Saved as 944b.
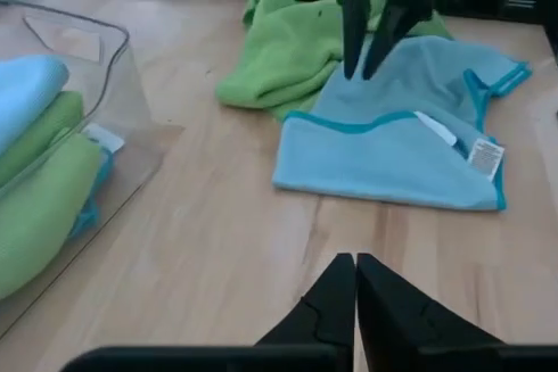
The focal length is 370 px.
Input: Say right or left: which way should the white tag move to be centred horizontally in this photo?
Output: left
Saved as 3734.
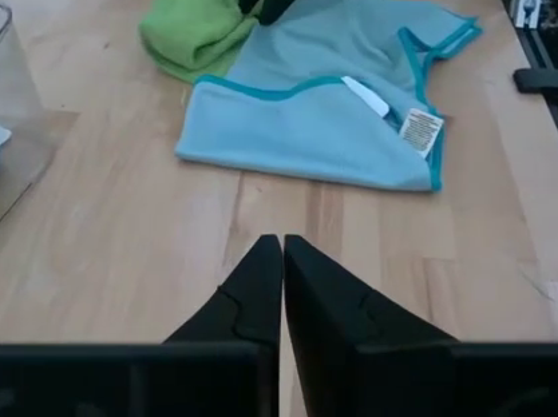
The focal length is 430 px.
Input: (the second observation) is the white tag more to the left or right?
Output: right
